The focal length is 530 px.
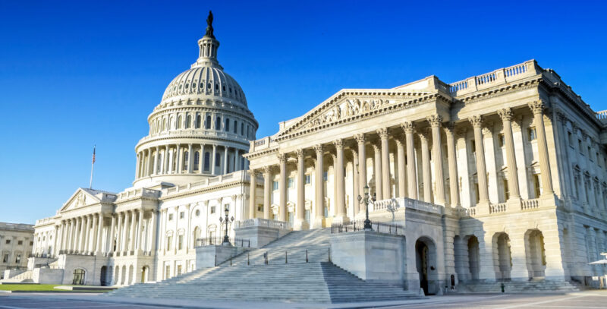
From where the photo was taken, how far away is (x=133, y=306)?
86.3 ft

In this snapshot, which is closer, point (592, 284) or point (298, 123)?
point (592, 284)

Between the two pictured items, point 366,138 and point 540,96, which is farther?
point 366,138

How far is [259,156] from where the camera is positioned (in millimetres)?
67688

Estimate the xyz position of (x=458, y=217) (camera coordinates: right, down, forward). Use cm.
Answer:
(1325, 538, 4522)

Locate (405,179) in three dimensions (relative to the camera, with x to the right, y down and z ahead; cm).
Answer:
(993, 244, 5156)

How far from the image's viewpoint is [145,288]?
39844 millimetres

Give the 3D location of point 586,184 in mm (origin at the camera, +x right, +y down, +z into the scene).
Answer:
(25946, 2786, 48625)

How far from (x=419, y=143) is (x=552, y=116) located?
42.6 ft

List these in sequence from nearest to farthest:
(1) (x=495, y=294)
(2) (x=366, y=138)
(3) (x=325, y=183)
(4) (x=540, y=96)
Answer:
(1) (x=495, y=294), (4) (x=540, y=96), (2) (x=366, y=138), (3) (x=325, y=183)

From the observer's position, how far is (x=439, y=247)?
42562mm

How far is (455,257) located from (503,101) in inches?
545

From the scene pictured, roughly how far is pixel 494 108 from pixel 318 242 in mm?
18855

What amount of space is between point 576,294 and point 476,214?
451 inches

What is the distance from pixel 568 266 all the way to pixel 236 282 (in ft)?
81.1

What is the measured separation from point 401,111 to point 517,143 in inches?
411

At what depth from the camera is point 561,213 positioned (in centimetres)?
4028

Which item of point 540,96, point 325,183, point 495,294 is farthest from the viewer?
point 325,183

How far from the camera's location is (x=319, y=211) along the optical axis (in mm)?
55438

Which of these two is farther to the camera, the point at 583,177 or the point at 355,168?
the point at 355,168

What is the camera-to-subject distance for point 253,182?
66.3 m

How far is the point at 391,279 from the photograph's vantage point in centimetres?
3691

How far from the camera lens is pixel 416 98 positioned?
156 ft
